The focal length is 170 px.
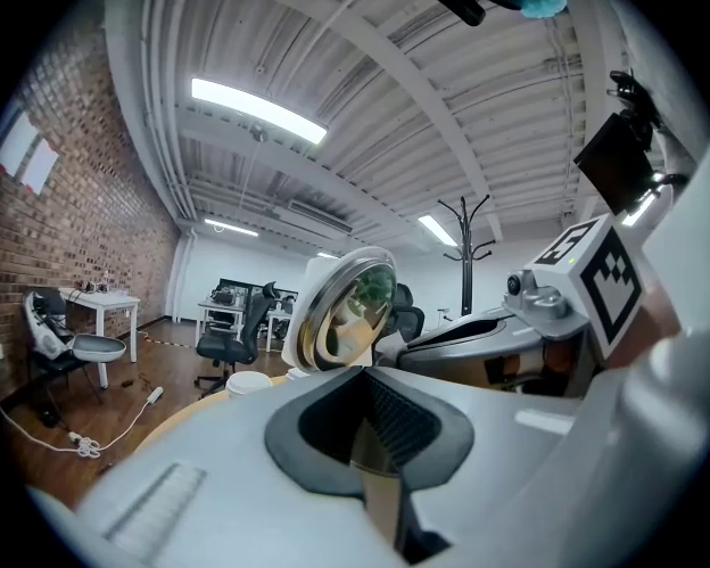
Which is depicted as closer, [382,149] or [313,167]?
[382,149]

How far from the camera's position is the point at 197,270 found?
3.371 metres

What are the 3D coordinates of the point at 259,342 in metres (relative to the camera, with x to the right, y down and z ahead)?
(-2.112, 1.296, 3.449)

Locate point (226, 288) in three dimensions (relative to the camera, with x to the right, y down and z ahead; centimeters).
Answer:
(-308.7, 11.8, 360.3)

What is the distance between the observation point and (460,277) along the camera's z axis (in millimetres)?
3457

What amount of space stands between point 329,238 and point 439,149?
2993mm

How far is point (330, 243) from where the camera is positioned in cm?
455.2

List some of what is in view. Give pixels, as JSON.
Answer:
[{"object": "steel teapot", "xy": [345, 311]}]

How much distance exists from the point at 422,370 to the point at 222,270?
504.1cm

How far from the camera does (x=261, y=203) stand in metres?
2.744

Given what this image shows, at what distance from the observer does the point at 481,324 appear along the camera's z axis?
13.2 centimetres

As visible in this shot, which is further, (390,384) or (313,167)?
(313,167)

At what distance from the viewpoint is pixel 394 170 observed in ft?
6.975

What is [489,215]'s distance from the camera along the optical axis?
2.181 meters

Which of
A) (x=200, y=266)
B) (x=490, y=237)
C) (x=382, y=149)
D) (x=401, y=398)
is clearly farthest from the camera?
(x=200, y=266)

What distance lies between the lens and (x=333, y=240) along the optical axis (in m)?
4.564

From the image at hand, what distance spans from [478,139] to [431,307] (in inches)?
131.79

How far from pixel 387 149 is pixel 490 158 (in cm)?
132.8
